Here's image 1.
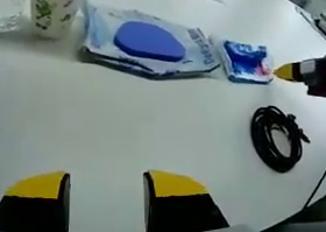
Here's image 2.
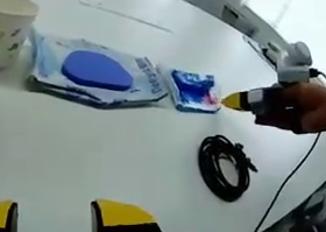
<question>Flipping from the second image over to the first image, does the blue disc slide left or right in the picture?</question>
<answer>Right.</answer>
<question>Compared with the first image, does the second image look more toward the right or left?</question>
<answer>Right.</answer>
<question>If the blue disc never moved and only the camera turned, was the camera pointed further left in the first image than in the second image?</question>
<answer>Yes.</answer>
